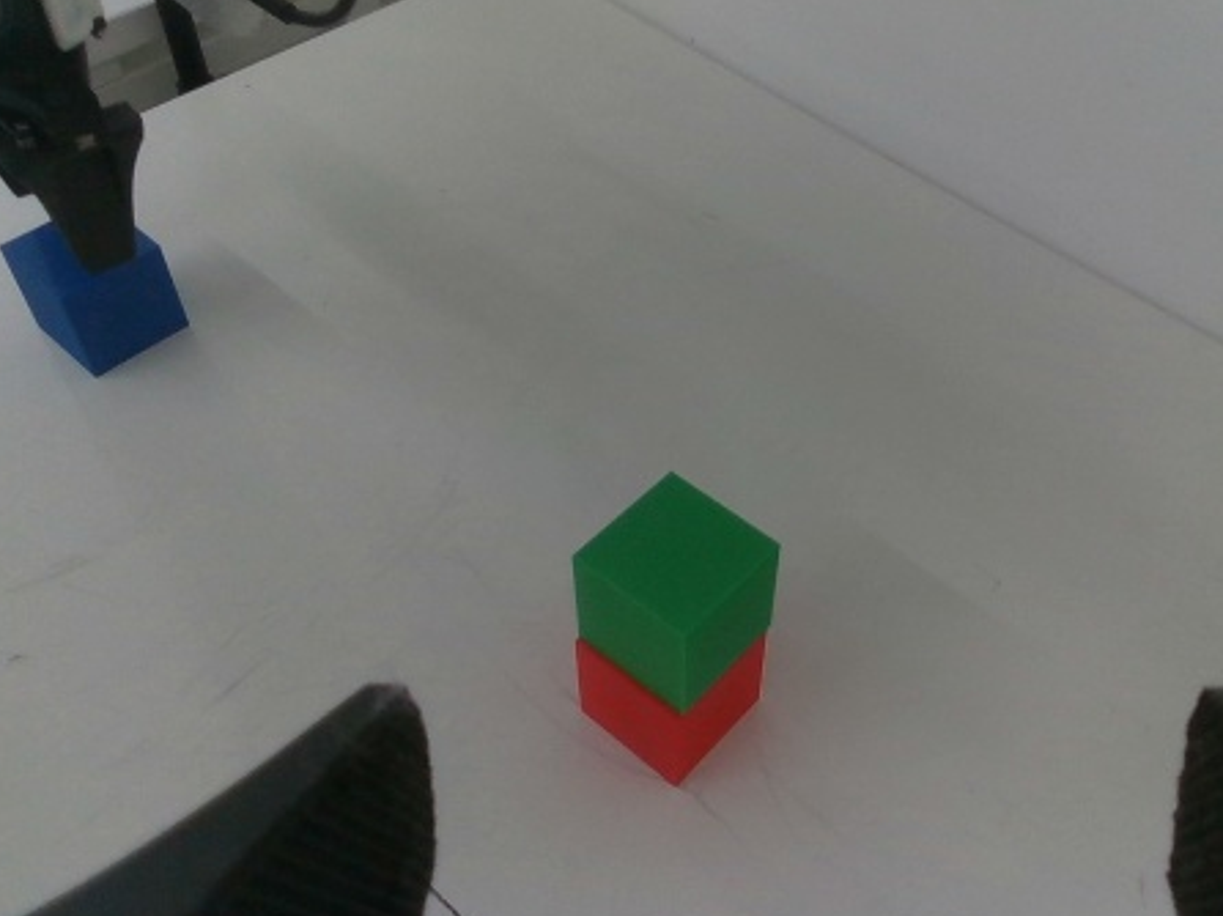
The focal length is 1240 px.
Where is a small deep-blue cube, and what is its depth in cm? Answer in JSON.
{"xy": [108, 314], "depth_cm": 57.2}
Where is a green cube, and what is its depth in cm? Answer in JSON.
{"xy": [675, 571], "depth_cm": 41.2}
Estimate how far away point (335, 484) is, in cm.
55.0
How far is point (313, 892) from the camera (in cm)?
8.8
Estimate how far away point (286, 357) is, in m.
0.596
